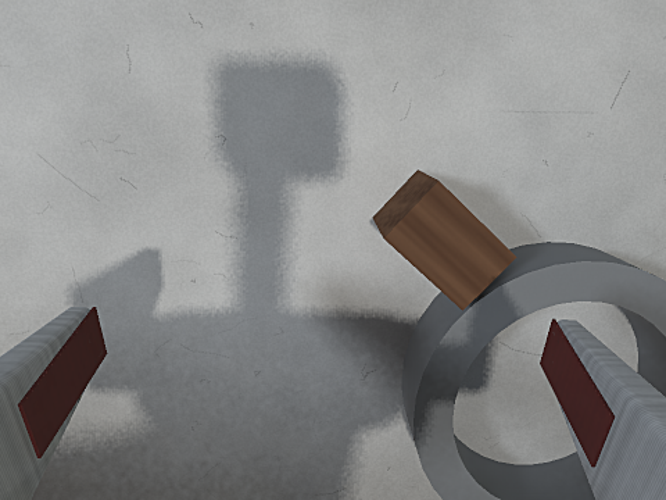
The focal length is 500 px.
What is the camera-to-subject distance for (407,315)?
17.5 centimetres

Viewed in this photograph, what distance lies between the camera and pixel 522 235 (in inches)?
6.64

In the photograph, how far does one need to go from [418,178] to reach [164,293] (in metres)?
0.092

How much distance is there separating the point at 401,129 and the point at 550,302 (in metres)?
0.070

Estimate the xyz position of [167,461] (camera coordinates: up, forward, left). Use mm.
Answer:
(-77, 187, 60)

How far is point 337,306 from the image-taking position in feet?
0.568

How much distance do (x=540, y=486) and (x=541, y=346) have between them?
0.051m

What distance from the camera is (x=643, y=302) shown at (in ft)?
0.492

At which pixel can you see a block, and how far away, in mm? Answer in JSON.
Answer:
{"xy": [441, 239], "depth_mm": 137}

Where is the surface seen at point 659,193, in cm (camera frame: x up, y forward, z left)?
(1.9, 16.6, -11.1)

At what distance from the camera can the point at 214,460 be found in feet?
0.614

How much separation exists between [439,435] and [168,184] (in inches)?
4.62

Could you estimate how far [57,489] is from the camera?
0.188 metres

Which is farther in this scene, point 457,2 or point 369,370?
point 369,370

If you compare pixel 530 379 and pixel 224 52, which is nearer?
pixel 224 52

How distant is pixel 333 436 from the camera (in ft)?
0.611

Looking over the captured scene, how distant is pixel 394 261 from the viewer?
170mm
